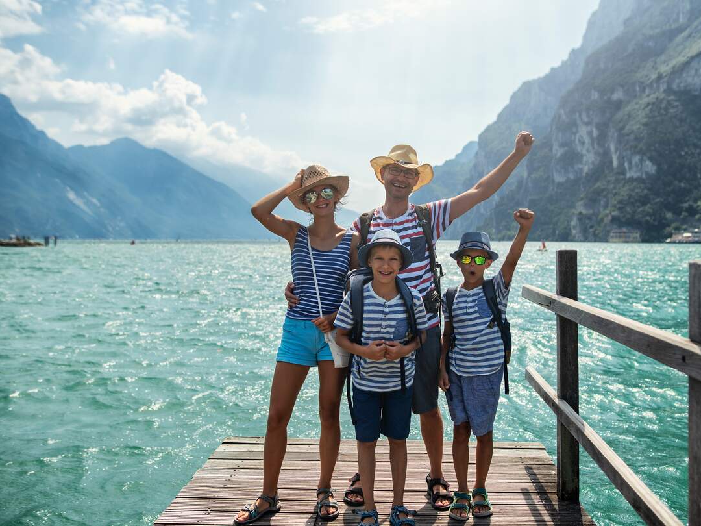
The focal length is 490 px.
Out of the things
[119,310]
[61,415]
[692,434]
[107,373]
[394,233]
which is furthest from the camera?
[119,310]

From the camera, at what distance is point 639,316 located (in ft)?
66.1

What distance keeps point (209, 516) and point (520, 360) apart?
11.6m

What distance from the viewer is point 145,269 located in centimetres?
5501

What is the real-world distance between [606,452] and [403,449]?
1390mm

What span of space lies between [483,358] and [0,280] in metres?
43.5

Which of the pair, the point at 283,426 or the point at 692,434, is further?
the point at 283,426

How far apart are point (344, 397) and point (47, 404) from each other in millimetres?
6290

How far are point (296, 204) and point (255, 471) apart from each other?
102 inches

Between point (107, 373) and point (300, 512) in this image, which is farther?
point (107, 373)

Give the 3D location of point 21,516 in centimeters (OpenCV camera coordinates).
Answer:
(-408, 315, 644)

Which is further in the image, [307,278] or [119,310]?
[119,310]

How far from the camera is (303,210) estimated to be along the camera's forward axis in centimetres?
386

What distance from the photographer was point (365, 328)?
3.48 meters

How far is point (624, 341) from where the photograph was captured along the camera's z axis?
2.74 meters

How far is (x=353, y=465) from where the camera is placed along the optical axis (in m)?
4.84

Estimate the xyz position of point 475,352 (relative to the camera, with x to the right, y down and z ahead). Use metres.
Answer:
(0.97, 0.69, 3.77)

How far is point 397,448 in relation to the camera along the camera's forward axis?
3631mm

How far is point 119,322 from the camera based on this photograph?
21.4 meters

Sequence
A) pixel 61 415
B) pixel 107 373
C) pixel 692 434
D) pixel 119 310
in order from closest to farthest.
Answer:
1. pixel 692 434
2. pixel 61 415
3. pixel 107 373
4. pixel 119 310

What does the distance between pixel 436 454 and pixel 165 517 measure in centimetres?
218

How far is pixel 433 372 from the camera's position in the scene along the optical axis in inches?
147

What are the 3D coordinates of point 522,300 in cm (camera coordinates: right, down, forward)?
(935, 203, 2623)
